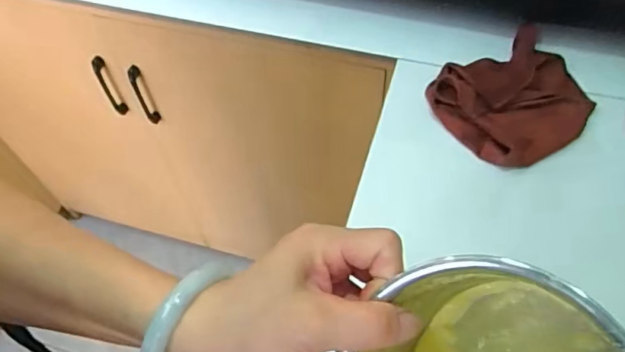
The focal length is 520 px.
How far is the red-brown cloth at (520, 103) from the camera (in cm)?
55.1
